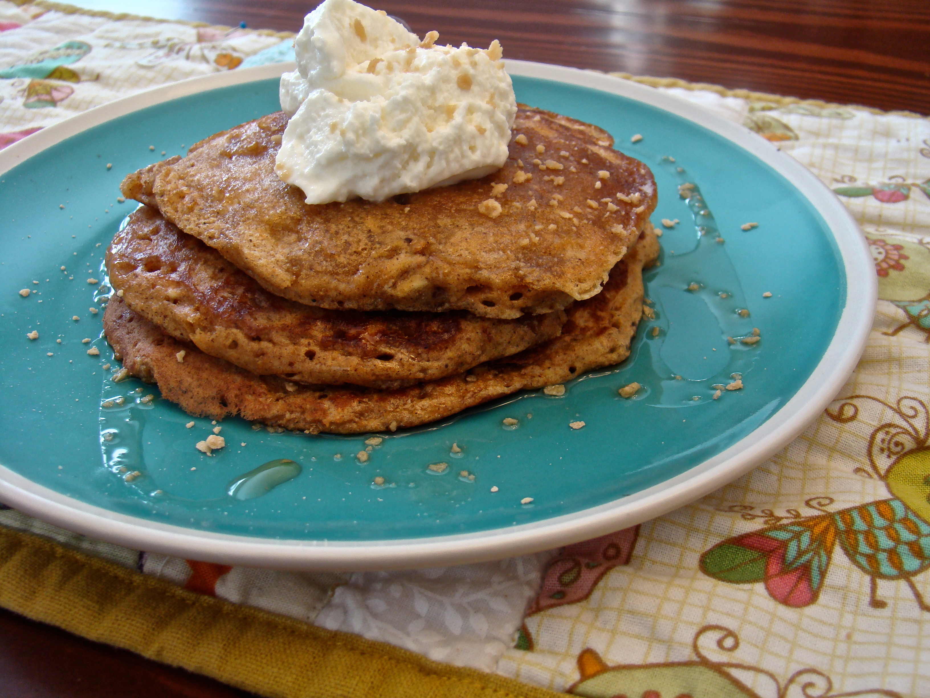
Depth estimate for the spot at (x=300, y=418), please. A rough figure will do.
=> roughly 0.22 m
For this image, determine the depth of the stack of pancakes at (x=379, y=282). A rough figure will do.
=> roughly 0.22 m
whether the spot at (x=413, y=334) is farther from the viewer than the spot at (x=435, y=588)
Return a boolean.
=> true
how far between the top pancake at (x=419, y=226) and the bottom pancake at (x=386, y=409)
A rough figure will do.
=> roughly 0.04 m
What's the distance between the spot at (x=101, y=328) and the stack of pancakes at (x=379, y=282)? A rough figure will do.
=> roughly 0.07 m
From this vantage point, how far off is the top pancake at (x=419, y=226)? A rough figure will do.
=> roughly 0.23 m
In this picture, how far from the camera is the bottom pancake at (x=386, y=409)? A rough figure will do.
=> roughly 0.22 m
